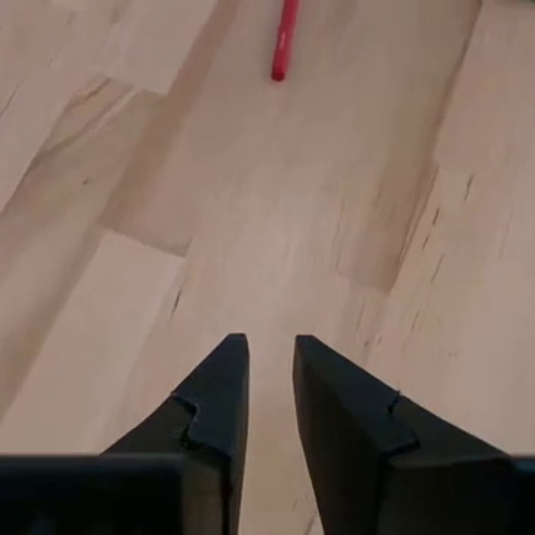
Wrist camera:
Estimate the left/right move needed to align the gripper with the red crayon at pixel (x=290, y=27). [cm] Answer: Looks like 2.2cm to the right.
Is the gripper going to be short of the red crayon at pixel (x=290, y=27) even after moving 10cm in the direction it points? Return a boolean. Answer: True
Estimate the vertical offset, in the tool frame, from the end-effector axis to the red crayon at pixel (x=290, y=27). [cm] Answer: The gripper should go 8.7cm up.
